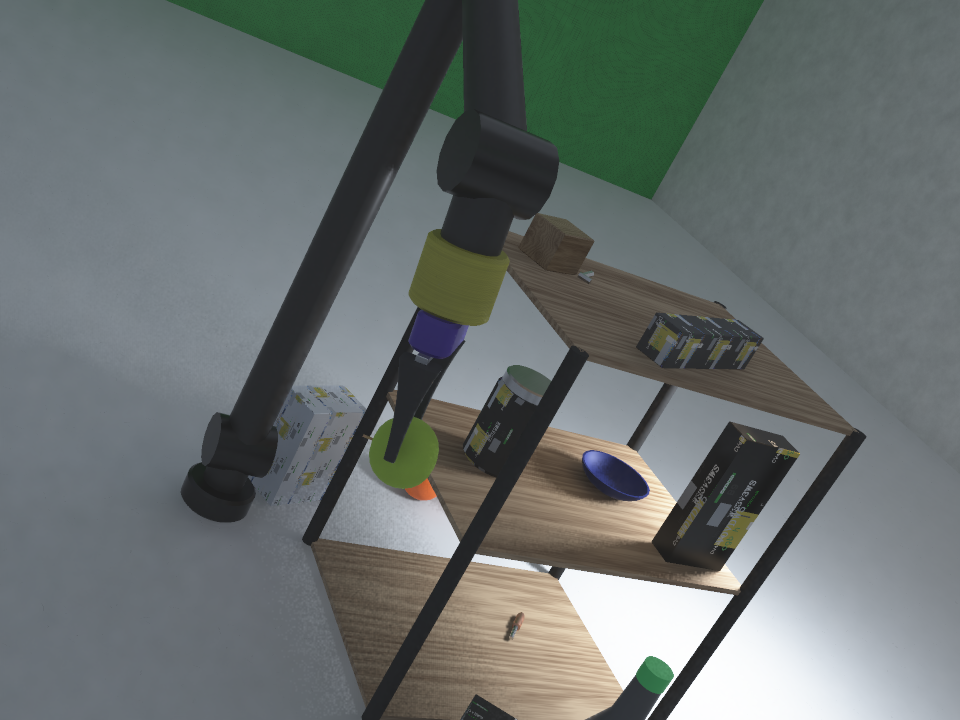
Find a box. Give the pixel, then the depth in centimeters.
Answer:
(698, 342), 112.4 centimeters

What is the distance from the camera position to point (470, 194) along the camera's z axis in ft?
2.872

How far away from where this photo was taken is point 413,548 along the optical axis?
5.076 feet

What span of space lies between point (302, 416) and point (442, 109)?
3246 millimetres

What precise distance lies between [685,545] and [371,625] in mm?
397

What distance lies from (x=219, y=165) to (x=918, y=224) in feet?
7.798

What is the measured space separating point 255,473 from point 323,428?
0.115 meters

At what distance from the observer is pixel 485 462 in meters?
1.269

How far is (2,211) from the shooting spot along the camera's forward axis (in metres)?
1.867

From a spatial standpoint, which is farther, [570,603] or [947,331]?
[947,331]

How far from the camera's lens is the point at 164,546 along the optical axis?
4.262ft

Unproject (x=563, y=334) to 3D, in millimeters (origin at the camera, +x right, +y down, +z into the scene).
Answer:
(82, -25, 1060)

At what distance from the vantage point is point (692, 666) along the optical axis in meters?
1.362

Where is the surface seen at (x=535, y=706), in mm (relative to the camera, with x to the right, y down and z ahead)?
(69, 432, 1350)

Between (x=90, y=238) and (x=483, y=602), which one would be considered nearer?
(x=483, y=602)

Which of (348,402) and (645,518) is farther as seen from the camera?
(348,402)

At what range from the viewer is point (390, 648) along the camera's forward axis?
1318 mm

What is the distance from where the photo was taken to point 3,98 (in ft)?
7.653
